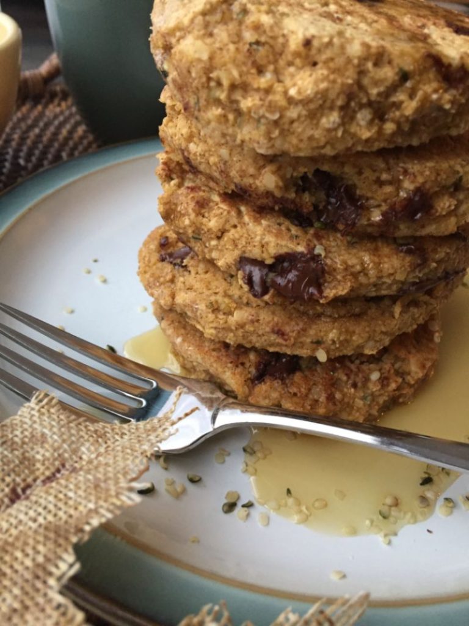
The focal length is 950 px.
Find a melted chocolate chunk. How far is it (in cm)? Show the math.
Location: (285, 276)
Edges: (242, 274), (323, 277)
Size in pixels = √((323 - 242)² + (277 - 274)²) = 81 px
Real size ≈ 2.2 cm
Depth = focal length · real size / size in pixels = 950 · 2.2 / 81 = 25.8 cm
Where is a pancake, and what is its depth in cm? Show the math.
Location: (274, 313)
Edges: (141, 281), (409, 331)
Size in pixels = √((409 - 141)² + (331 - 281)²) = 273 px
Real size ≈ 8.0 cm
Depth = focal length · real size / size in pixels = 950 · 8.0 / 273 = 27.8 cm
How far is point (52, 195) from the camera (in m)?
0.368
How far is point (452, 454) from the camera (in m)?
0.252
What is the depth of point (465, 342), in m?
0.327
